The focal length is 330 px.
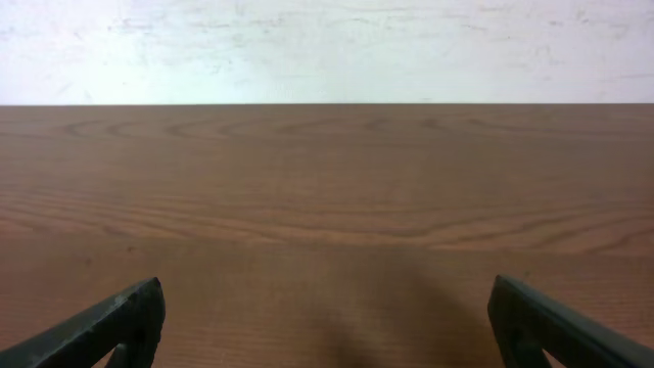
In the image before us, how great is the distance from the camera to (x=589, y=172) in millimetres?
399

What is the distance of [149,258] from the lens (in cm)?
32.1

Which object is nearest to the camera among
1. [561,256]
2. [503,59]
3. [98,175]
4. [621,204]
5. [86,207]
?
[561,256]

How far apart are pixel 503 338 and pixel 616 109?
0.63m

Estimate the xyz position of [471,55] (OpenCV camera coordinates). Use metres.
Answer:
(0.237, -0.204, 0.530)

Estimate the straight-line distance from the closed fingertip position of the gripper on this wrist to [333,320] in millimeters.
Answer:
180

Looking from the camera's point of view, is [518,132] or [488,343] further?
[518,132]

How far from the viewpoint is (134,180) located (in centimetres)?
42.9

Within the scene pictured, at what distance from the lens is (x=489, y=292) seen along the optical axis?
0.27 m

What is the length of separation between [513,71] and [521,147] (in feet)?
0.53

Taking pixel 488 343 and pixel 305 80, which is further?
pixel 305 80

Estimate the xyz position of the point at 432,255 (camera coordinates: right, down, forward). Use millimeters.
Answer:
(101, 67, 307)

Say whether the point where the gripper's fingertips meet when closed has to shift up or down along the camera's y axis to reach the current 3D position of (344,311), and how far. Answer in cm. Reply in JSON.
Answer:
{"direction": "down", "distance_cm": 6.8}

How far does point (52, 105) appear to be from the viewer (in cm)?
66.0

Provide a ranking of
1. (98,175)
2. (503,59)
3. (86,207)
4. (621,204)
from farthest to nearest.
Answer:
(503,59), (98,175), (86,207), (621,204)

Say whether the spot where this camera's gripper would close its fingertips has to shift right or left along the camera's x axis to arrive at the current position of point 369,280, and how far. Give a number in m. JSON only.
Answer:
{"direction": "right", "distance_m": 0.040}

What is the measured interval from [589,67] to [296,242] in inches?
21.39

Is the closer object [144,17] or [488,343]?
[488,343]

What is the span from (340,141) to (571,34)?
0.39m

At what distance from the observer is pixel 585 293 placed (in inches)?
10.52

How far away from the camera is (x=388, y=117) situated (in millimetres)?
548

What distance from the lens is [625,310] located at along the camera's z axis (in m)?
0.25

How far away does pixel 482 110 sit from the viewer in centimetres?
54.9

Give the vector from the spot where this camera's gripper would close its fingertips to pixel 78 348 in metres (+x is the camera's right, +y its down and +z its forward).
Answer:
(-0.048, -0.002, -0.030)

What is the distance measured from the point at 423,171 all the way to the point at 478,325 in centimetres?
20.8

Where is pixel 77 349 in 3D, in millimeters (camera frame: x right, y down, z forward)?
(-49, 33, 65)

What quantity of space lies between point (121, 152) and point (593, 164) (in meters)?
0.65
